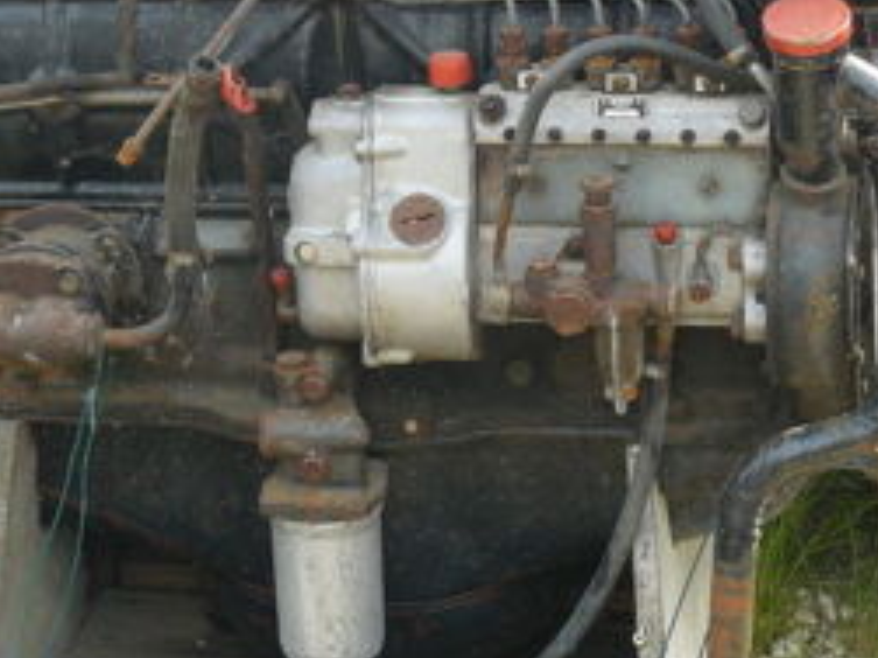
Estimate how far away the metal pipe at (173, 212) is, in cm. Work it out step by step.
Edges: (209, 76), (122, 353)
Actual size: about 22.8 cm
Apparent size = sqrt((209 - 122)^2 + (353 - 76)^2) = 290 px
Focal length: about 3250 px
Distance = focal length * actual size / apparent size = 3250 * 22.8 / 290 = 255.5 cm
